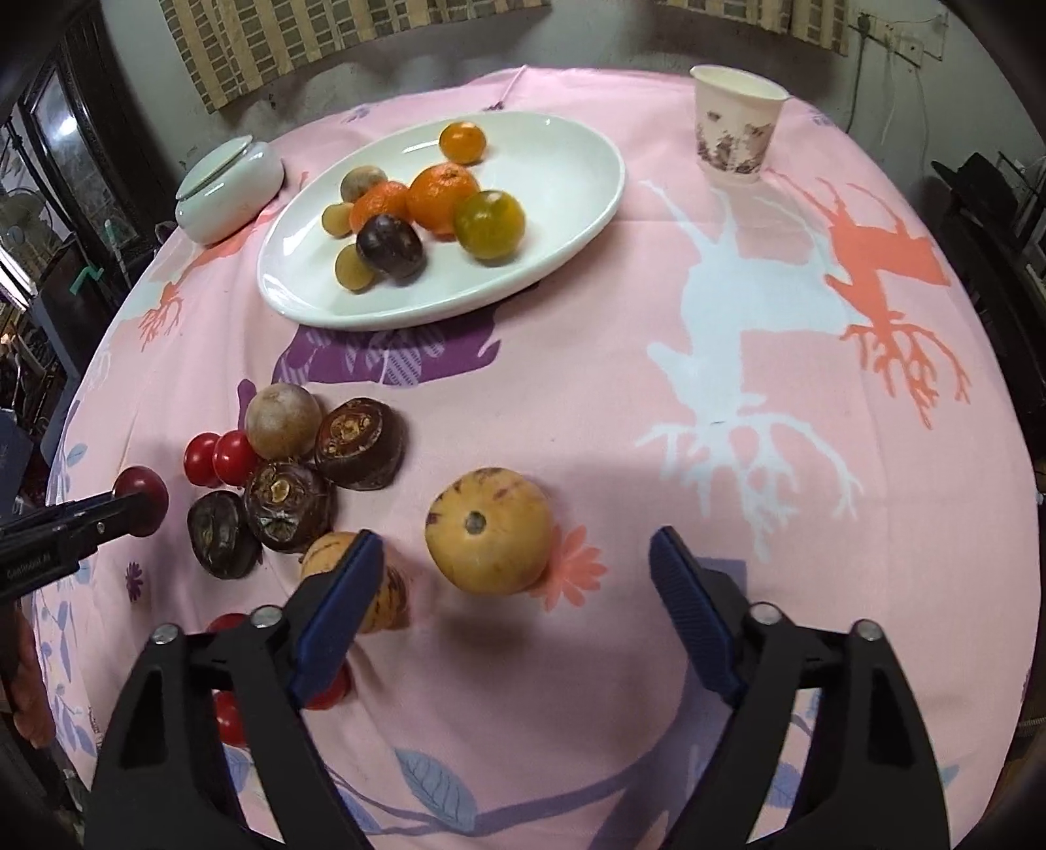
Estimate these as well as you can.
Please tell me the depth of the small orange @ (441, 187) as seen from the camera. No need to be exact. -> 0.20 m
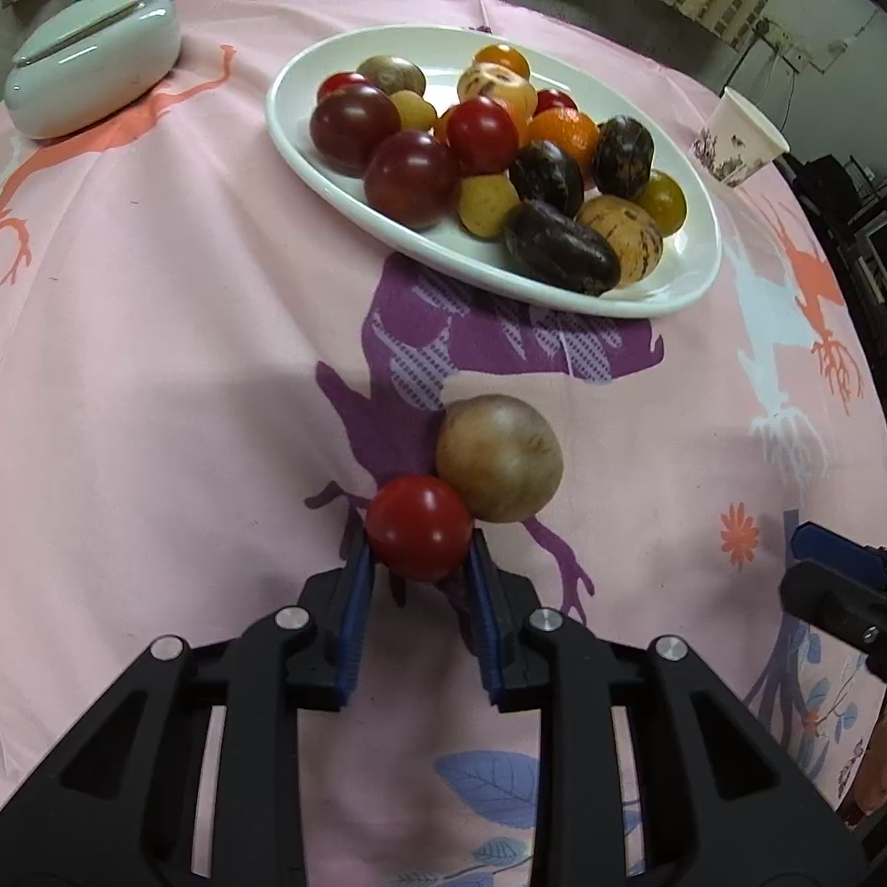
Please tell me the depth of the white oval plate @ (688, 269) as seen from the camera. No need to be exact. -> 0.17 m
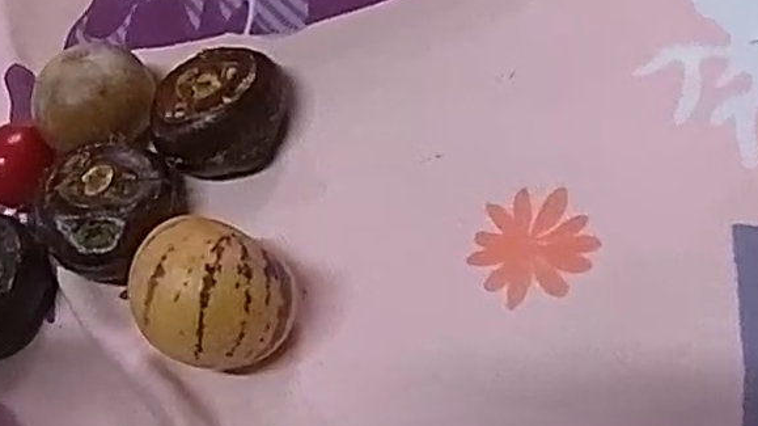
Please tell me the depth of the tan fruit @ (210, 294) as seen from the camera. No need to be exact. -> 0.18 m
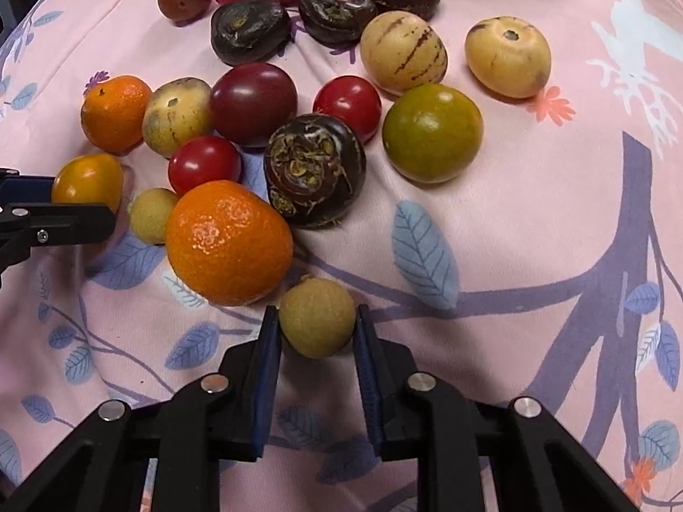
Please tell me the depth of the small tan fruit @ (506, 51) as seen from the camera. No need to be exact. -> 0.13 m
